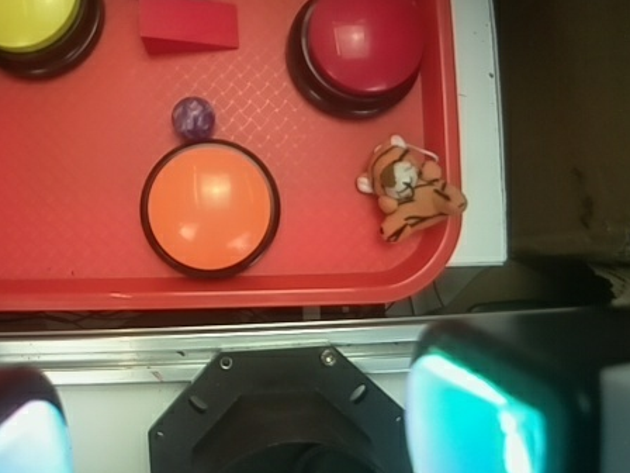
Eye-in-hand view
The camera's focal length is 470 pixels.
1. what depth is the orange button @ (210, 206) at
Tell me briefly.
Around 256 mm.
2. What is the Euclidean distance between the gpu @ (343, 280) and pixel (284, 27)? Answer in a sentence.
The camera can't see the gpu from here.
